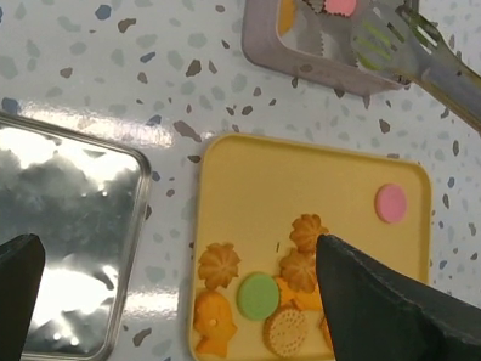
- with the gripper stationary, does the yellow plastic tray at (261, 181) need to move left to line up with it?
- Yes
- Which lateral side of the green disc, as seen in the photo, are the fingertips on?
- Left
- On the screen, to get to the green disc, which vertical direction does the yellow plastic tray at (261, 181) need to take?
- Down
